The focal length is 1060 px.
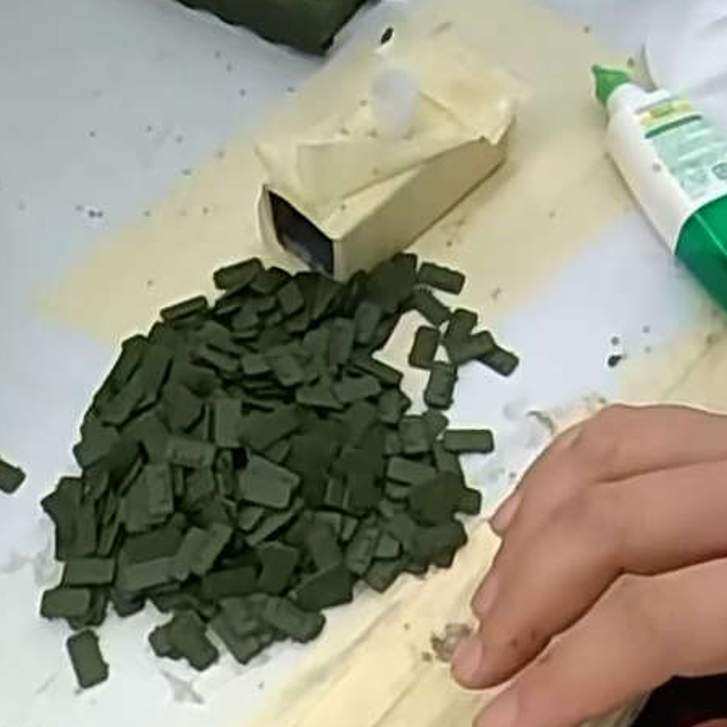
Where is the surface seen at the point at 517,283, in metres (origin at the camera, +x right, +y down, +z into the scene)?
(0.047, -0.024, 0.323)

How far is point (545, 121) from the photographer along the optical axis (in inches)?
13.77

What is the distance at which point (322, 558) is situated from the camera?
0.27 m

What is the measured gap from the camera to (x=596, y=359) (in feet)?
1.01

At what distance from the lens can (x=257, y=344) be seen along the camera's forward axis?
29.4cm

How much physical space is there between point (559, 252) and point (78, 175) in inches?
6.15

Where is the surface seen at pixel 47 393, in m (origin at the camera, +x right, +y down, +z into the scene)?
(-0.090, 0.009, 0.303)

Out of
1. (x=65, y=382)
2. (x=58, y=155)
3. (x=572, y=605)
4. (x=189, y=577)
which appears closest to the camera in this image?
(x=572, y=605)

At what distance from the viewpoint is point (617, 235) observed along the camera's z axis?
0.33m

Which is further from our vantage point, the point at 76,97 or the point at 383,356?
the point at 76,97

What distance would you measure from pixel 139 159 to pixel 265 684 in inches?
7.01

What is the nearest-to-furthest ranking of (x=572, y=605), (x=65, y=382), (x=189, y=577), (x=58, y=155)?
(x=572, y=605), (x=189, y=577), (x=65, y=382), (x=58, y=155)

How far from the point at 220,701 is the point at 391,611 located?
0.158 feet

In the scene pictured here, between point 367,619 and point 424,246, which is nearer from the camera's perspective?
point 367,619

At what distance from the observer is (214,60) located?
371mm

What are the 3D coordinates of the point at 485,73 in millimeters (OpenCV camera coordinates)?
(37, -87, 321)

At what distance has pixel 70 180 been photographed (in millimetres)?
347

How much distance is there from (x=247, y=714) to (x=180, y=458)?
6.7 cm

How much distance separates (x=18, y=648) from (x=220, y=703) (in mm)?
54

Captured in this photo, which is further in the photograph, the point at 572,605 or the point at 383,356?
the point at 383,356

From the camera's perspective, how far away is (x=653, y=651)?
0.19 metres

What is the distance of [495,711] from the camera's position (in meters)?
0.21

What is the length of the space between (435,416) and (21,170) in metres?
0.16
